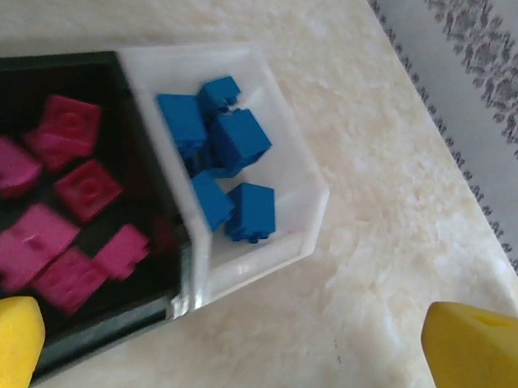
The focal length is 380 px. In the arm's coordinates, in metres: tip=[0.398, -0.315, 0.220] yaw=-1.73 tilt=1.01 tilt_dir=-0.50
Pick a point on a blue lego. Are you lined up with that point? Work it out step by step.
Blue lego: pixel (251, 223)
Spot straight below the gripper: (100, 348)
Error right in the image ≈ 0.102 m
Error up in the image ≈ 0.096 m
Image right, in the arm's axes = (cos(yaw), sin(yaw)) = (cos(-1.73), sin(-1.73)) = (-0.159, -0.987)
Image up, in the arm's axes = (-sin(yaw), cos(yaw)) = (0.987, -0.159)
Move = error right × image right + error up × image up = 0.102 × (-0.159, -0.987) + 0.096 × (0.987, -0.159) = (0.079, -0.116) m
Target = tip + move = (0.398, -0.315) + (0.079, -0.116) = (0.477, -0.431) m
Distance to move = √(0.079² + (-0.116)²) = 0.140 m
Lined up (within 0.02 m)? 0.140 ≥ 0.02, so no
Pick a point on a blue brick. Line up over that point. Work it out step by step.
Blue brick: pixel (180, 108)
Spot straight below the gripper: (100, 348)
Error right in the image ≈ 0.026 m
Error up in the image ≈ 0.165 m
Image right, in the arm's axes = (cos(yaw), sin(yaw)) = (cos(-1.73), sin(-1.73)) = (-0.159, -0.987)
Image up, in the arm's axes = (-sin(yaw), cos(yaw)) = (0.987, -0.159)
Move = error right × image right + error up × image up = 0.026 × (-0.159, -0.987) + 0.165 × (0.987, -0.159) = (0.159, -0.052) m
Target = tip + move = (0.398, -0.315) + (0.159, -0.052) = (0.557, -0.367) m
Distance to move = √(0.159² + (-0.052)²) = 0.167 m
Lined up to begin with (within 0.02 m)? 0.167 ≥ 0.02, so no
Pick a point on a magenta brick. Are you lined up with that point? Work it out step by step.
Magenta brick: pixel (0, 161)
Spot straight below the gripper: (100, 348)
Error right in the image ≈ -0.080 m
Error up in the image ≈ 0.106 m
Image right, in the arm's axes = (cos(yaw), sin(yaw)) = (cos(-1.73), sin(-1.73)) = (-0.159, -0.987)
Image up, in the arm's axes = (-sin(yaw), cos(yaw)) = (0.987, -0.159)
Move = error right × image right + error up × image up = -0.080 × (-0.159, -0.987) + 0.106 × (0.987, -0.159) = (0.117, 0.062) m
Target = tip + move = (0.398, -0.315) + (0.117, 0.062) = (0.515, -0.253) m
Distance to move = √(0.117² + 0.062²) = 0.132 m
Lined up (within 0.02 m)? 0.132 ≥ 0.02, so no
